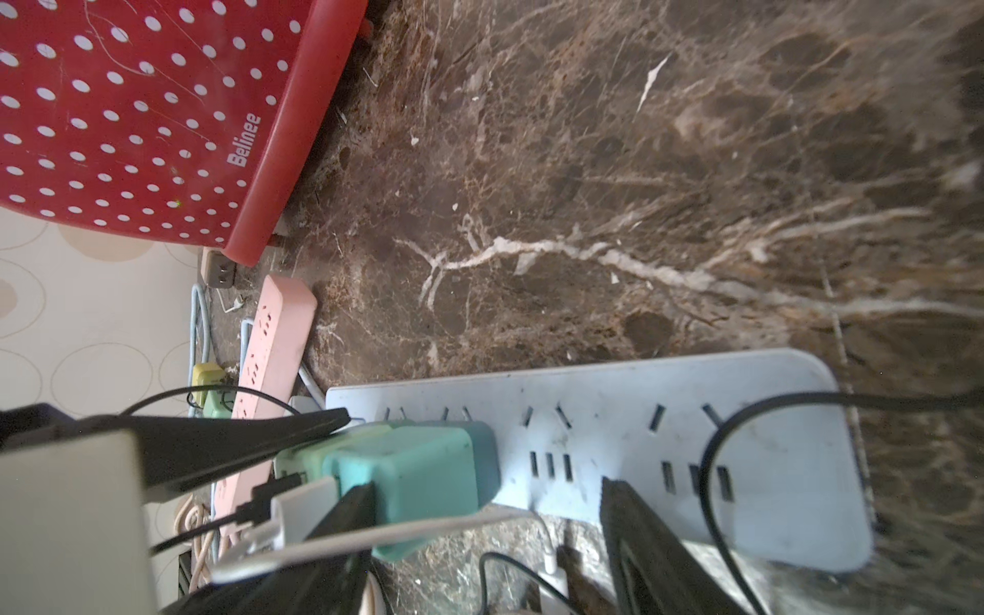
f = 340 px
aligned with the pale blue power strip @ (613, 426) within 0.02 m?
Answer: Nope.
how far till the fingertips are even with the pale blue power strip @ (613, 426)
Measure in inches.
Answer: Around 0.5 in.
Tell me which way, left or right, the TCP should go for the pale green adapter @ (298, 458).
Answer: Left.
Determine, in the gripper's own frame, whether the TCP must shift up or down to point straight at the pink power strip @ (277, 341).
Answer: Down.
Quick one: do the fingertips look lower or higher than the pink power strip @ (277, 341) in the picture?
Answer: Lower.
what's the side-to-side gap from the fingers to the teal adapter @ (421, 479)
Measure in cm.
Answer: Left: 2.1 cm.
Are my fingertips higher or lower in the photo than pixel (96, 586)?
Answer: Higher.
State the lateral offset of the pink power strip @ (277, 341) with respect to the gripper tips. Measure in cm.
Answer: Left: 16.4 cm.
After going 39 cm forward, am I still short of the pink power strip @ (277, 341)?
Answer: Nope.
